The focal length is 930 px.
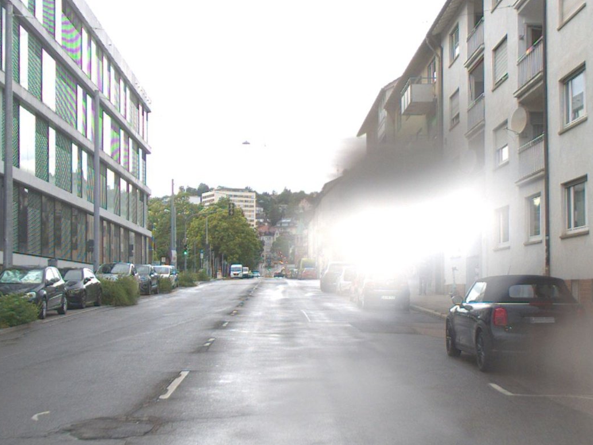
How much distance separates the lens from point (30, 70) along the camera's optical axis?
1753 inches

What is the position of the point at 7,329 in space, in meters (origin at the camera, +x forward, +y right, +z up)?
(21.83, -6.82, -2.41)

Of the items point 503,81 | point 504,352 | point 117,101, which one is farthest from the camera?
point 117,101

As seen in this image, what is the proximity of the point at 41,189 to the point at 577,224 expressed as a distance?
2828cm

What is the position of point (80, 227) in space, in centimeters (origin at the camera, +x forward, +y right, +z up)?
(5510, -1278, -29)

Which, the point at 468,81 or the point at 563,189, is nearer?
the point at 563,189

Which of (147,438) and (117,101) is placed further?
(117,101)

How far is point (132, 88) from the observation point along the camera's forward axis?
74.2 m

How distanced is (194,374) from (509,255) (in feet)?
68.0

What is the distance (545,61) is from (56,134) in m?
30.1

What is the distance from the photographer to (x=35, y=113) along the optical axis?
45.3m

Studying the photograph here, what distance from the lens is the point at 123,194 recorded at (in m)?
69.8

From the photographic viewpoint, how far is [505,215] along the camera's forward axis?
33.0 metres

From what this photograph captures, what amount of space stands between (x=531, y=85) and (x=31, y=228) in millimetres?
25499

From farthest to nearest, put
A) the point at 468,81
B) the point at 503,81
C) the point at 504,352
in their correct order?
1. the point at 468,81
2. the point at 503,81
3. the point at 504,352

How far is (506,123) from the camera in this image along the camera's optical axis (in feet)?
106

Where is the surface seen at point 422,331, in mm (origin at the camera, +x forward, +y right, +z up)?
(21718, 2971, -2448)

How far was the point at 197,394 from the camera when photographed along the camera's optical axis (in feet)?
35.5

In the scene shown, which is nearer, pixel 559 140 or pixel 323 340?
pixel 323 340

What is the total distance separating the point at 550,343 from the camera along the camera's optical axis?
45.8 ft

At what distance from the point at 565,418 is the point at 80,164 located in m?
48.8

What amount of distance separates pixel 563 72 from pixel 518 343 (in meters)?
13.5

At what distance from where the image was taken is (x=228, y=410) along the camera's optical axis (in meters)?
9.63
